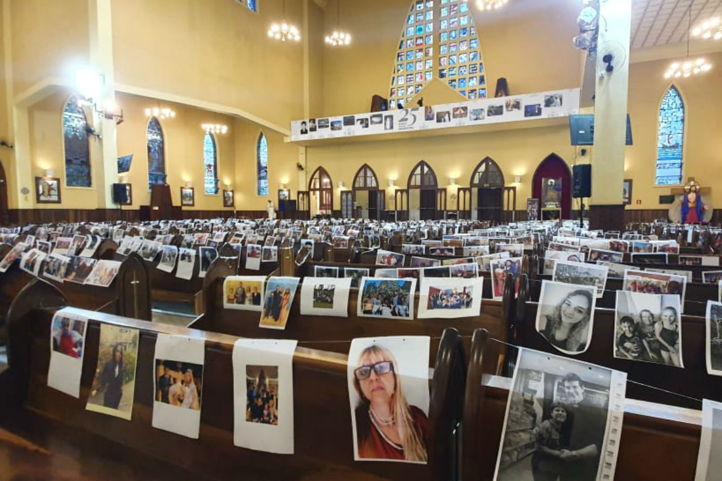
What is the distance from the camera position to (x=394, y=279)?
5.15 ft

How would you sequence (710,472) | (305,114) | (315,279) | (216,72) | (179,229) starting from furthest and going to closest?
(305,114)
(216,72)
(179,229)
(315,279)
(710,472)

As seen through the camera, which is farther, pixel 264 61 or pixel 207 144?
pixel 207 144

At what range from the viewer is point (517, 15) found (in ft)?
52.5

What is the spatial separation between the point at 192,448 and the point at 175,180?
18138 millimetres

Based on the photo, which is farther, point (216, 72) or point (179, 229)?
point (216, 72)

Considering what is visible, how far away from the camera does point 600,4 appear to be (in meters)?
6.30

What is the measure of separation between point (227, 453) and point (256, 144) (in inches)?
796

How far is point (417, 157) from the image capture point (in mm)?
16953

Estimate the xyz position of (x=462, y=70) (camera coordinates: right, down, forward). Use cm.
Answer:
(446, -744, 1717)

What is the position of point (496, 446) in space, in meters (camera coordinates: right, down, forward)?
(0.28, 0.43, 0.81)

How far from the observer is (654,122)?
14.0 m

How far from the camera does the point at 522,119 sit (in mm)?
13477

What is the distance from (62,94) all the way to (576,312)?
16418 mm

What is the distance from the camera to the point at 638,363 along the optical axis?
4.59 feet

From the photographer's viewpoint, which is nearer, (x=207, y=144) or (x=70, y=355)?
(x=70, y=355)

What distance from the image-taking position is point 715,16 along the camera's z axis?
10000 millimetres

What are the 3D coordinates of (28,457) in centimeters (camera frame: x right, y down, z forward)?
(-100, 65, 117)

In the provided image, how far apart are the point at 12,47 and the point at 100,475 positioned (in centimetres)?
1681

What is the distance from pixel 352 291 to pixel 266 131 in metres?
19.3

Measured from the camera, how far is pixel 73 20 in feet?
35.7

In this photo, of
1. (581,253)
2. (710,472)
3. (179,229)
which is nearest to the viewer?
(710,472)

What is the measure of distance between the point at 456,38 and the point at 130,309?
18.5m
